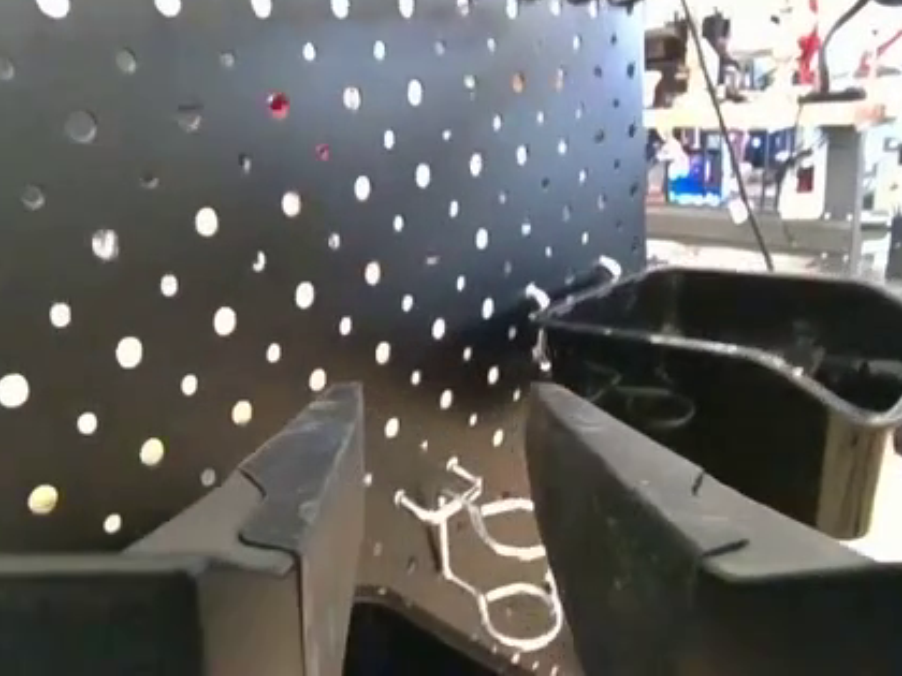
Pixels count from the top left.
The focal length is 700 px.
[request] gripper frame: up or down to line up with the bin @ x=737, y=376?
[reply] down
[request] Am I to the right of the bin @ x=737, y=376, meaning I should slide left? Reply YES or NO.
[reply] NO
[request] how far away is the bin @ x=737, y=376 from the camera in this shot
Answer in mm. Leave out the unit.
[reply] 195
